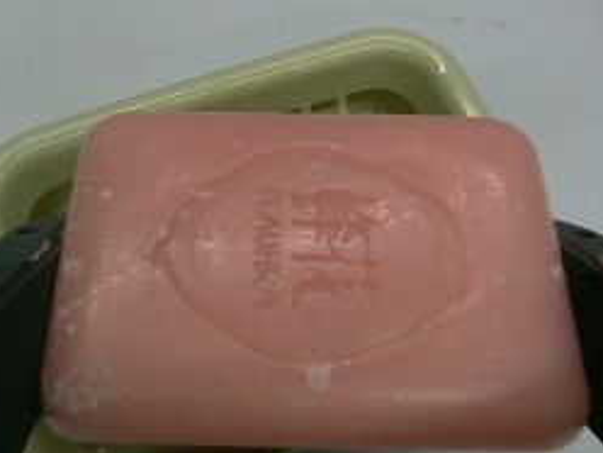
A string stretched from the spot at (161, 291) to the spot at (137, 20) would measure 13.4 centimeters.
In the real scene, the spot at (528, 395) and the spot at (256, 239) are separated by 3.9 centimeters, point to point.
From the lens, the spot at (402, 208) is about 7.4 centimeters away.
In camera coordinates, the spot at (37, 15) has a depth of 16.8 centimeters.
